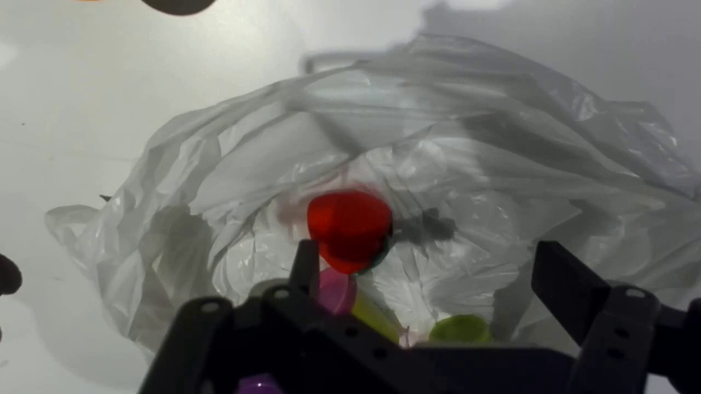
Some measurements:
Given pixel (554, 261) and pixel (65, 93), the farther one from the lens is pixel (65, 93).
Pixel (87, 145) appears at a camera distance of 23.3 centimeters.
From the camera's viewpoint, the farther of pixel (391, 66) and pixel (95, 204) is pixel (95, 204).
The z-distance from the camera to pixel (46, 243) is 25.8 centimeters.
